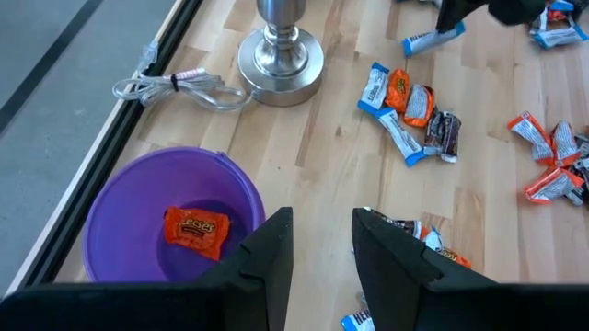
Distance between end-effector fingertips and the purple cup at (121, 197) in mm? A rough figure will do.
243 mm.

